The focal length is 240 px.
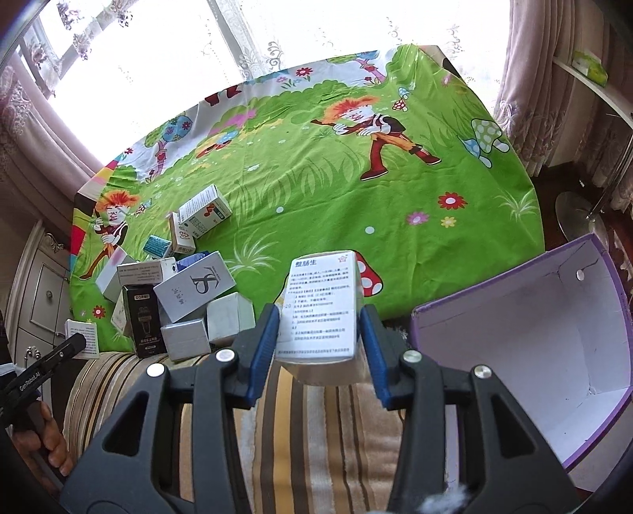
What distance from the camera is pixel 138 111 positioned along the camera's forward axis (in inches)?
20.97

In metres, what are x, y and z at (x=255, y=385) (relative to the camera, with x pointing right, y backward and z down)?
(-0.021, -0.068, 0.045)

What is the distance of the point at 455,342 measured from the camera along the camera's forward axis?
229mm

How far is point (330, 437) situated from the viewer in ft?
0.36

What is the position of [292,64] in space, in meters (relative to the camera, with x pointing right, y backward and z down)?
(-0.077, -0.536, -0.503)

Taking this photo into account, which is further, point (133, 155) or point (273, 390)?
point (133, 155)

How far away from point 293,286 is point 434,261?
16.4 centimetres

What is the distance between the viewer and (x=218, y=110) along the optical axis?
54.2 centimetres

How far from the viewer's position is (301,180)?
33.7 cm

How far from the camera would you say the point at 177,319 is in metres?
0.21

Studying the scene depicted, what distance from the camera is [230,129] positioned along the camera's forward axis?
50.9 centimetres

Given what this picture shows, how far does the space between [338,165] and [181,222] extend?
23.6 cm

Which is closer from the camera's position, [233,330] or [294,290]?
[294,290]

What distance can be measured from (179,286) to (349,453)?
0.696ft

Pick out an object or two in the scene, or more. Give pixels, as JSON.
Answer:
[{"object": "white cabinet", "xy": [35, 293]}, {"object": "open purple box", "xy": [525, 328]}]

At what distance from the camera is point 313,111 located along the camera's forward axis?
44.6 centimetres

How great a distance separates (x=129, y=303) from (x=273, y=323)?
216 mm

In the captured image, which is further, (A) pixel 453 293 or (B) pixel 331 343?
(A) pixel 453 293
